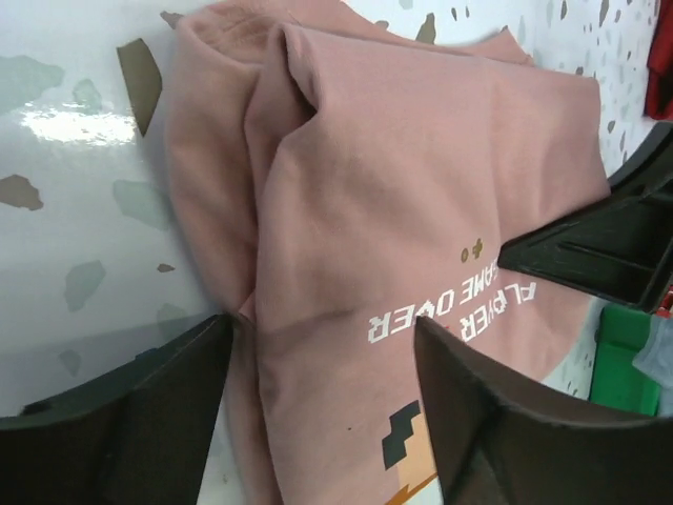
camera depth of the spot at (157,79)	12.4 centimeters
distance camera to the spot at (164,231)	13.3 centimeters
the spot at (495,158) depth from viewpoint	20.4 centimeters
